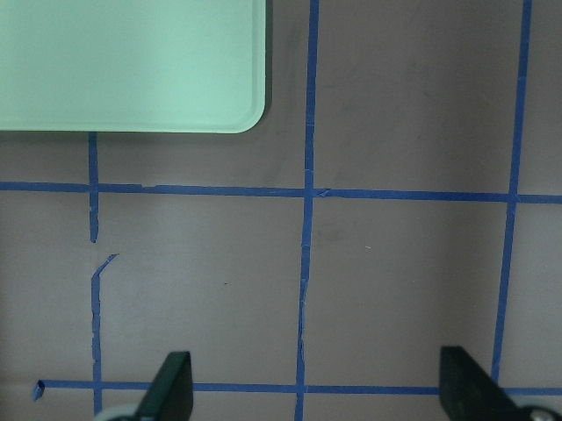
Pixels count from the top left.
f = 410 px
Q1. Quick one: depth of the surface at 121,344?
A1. 19.1in

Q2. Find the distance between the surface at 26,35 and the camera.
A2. 17.3in

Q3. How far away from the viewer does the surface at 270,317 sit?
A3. 19.2in

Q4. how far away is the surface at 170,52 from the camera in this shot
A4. 17.5in

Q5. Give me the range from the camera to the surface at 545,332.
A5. 19.6in

